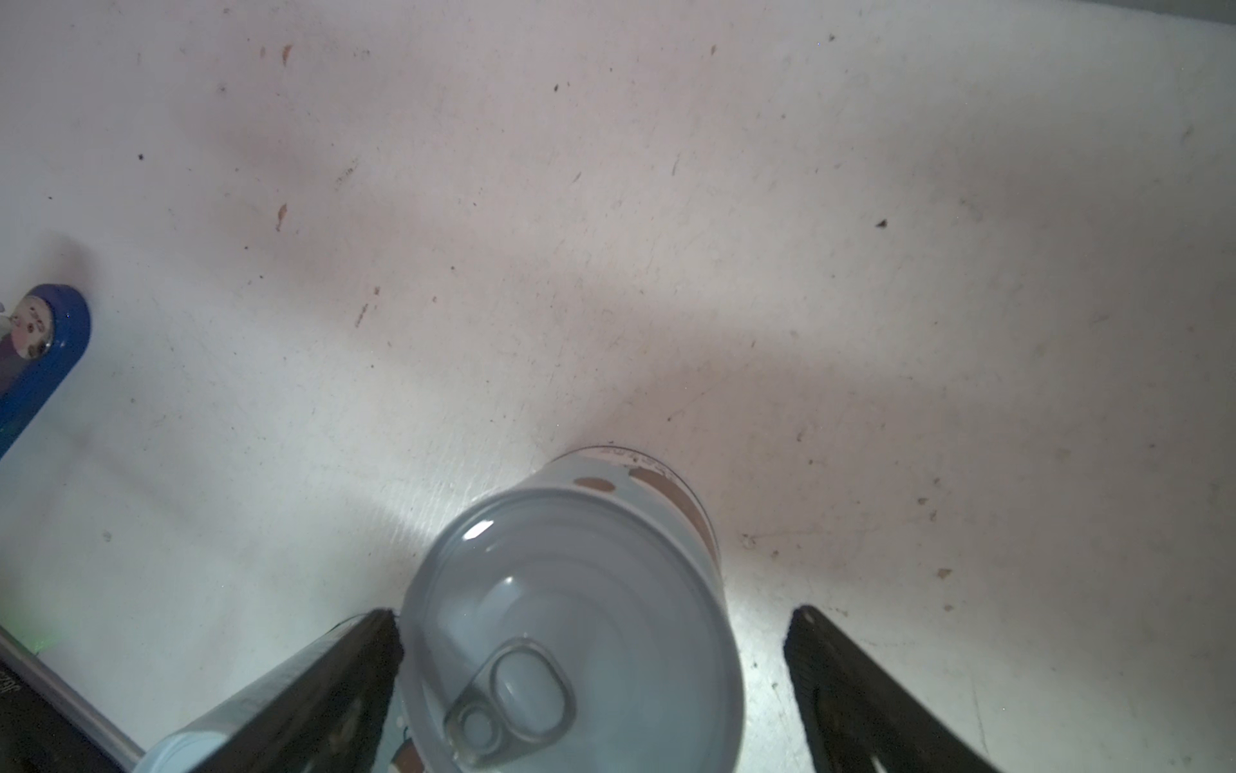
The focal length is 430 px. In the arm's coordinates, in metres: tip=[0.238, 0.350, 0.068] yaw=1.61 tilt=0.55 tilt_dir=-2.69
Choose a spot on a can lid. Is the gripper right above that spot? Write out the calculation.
Can lid: pixel (573, 656)
Where the gripper would land: (587, 631)
Offset right in the image ≈ -0.003 m
Offset up in the image ≈ -0.006 m
Image right, in the arm's axes = (cos(yaw), sin(yaw)) = (cos(1.61), sin(1.61)) = (-0.039, 0.999)
Image up, in the arm's axes = (-sin(yaw), cos(yaw)) = (-0.999, -0.039)
Move = offset right × image right + offset up × image up = -0.003 × (-0.039, 0.999) + (-0.006) × (-0.999, -0.039) = (0.006, -0.003) m
Goal = tip + move = (0.238, 0.350) + (0.006, -0.003) = (0.244, 0.347) m
Length of the move = √(0.006² + (-0.003)²) = 0.007 m
Lined up (within 0.02 m)? 0.007 < 0.02, so yes
